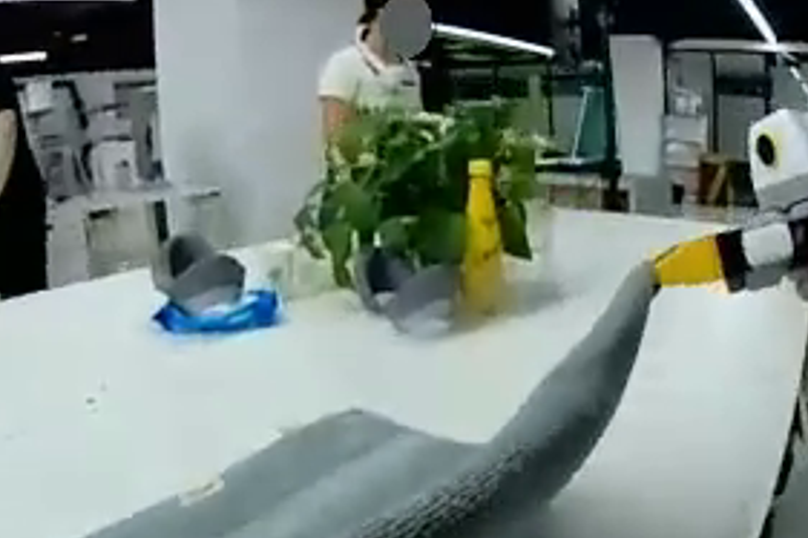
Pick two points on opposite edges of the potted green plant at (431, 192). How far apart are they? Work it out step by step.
Actual size ≈ 36.5 cm
Endpoints: (303, 204), (535, 184)
Size in the image = √((535 − 303)² + (204 − 184)²) = 233 px
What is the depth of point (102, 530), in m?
0.37
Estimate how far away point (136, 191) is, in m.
3.40
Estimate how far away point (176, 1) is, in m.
3.71
